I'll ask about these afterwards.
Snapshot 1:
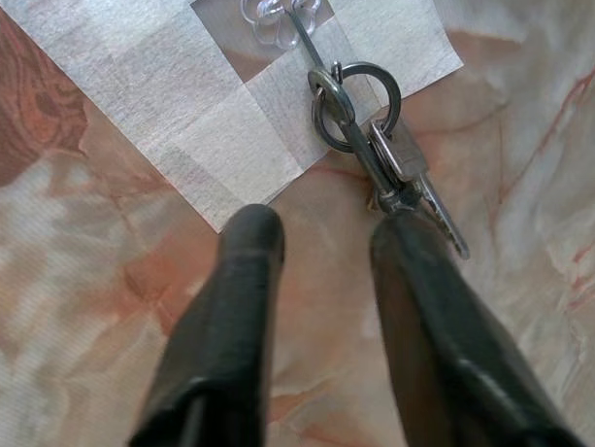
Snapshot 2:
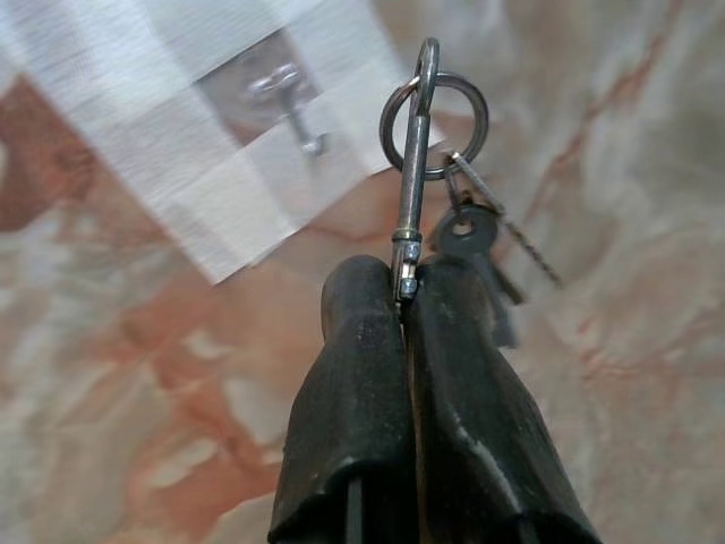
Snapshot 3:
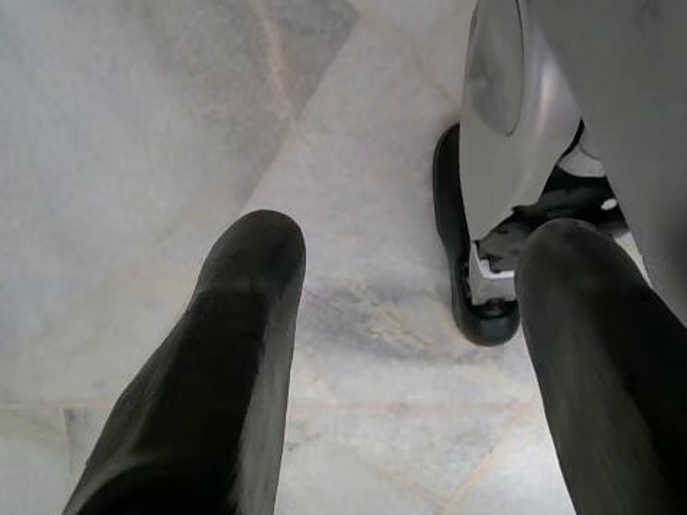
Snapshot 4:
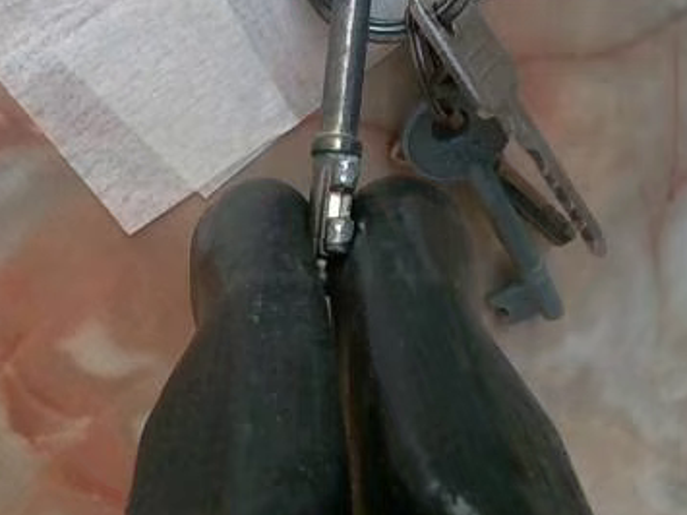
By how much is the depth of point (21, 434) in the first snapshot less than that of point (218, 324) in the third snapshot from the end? 3.8 cm
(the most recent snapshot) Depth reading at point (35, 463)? About 13.9 cm
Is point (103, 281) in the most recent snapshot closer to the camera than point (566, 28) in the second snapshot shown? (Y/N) Y
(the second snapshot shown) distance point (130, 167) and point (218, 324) About 6.0 cm
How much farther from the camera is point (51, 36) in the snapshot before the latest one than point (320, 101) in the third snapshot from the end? 37.0 cm
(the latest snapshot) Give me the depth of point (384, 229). About 9.2 cm
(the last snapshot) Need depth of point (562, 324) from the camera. About 18.5 cm
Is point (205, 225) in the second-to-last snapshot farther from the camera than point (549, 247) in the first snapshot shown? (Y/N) Y
